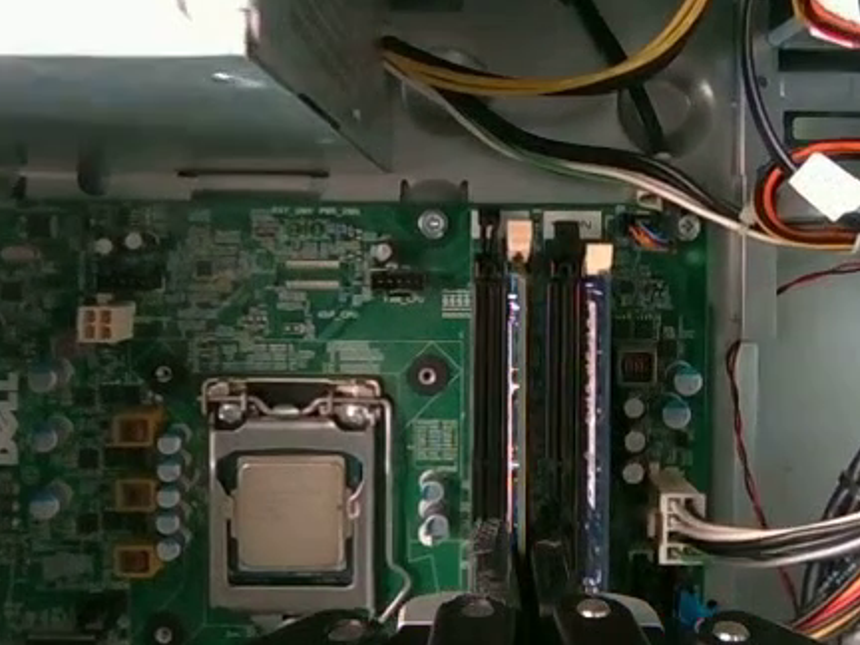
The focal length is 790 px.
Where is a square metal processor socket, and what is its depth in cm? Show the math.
Position in the image: (289, 494)
Endpoints: (288, 454), (288, 570)
Apparent size = 570 − 454 = 116 px
Physical size ≈ 3.2 cm
Depth = focal length × physical size / apparent size = 790 × 3.2 / 116 = 21.8 cm
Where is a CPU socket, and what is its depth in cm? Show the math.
Position in the image: (299, 444)
Endpoints: (210, 499), (389, 491)
Apparent size = √((389 − 210)² + (499 − 491)²) = 179 px
Physical size ≈ 5.0 cm
Depth = focal length × physical size / apparent size = 790 × 5.0 / 179 = 22.1 cm
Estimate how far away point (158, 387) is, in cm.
22.4
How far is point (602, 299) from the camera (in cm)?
20.7
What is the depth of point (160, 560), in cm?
22.1
